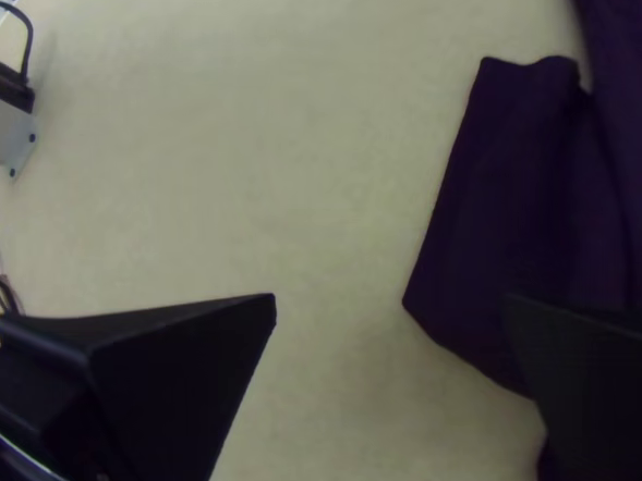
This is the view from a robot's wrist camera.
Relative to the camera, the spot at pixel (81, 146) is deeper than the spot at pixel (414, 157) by 5.5 cm.
